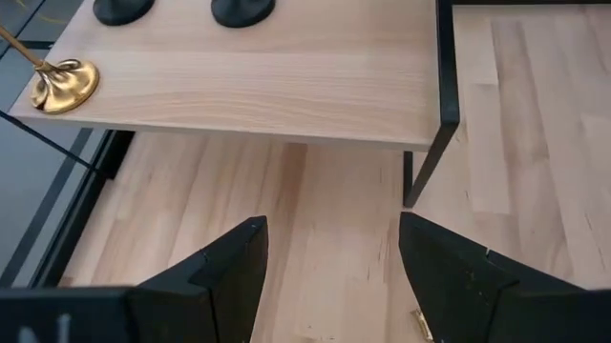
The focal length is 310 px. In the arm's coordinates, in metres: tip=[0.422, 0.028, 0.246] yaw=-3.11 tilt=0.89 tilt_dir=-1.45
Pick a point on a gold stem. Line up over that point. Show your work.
Gold stem: at (17, 46)
Going straight down, the gripper lands at: (347, 312)
Offset right in the picture ~ -0.260 m
Offset up in the picture ~ 0.187 m
Picture right, in the arm's axes = (cos(yaw), sin(yaw)) = (cos(-3.11), sin(-3.11)) = (-1.000, -0.032)
Picture up, in the arm's axes = (-sin(yaw), cos(yaw)) = (0.032, -1.000)
Move = offset right * picture right + offset up * picture up = -0.260 * (-1.000, -0.032) + 0.187 * (0.032, -1.000) = (0.266, -0.179) m
New position = tip + move = (0.422, 0.028) + (0.266, -0.179) = (0.688, -0.151) m
Distance to move = sqrt(0.266**2 + (-0.179)**2) = 0.321 m
Lined up before the move (within 0.02 m)? 0.321 >= 0.02, so no
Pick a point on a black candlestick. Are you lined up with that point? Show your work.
Black candlestick: at (113, 15)
Going straight down, the gripper lands at: (347, 312)
Offset right in the picture ~ -0.232 m
Offset up in the picture ~ 0.282 m
Picture right, in the arm's axes = (cos(yaw), sin(yaw)) = (cos(-3.11), sin(-3.11)) = (-1.000, -0.032)
Picture up, in the arm's axes = (-sin(yaw), cos(yaw)) = (0.032, -1.000)
Move = offset right * picture right + offset up * picture up = -0.232 * (-1.000, -0.032) + 0.282 * (0.032, -1.000) = (0.241, -0.275) m
New position = tip + move = (0.422, 0.028) + (0.241, -0.275) = (0.663, -0.247) m
Distance to move = sqrt(0.241**2 + (-0.275)**2) = 0.366 m
Lined up (within 0.02 m)? 0.366 >= 0.02, so no
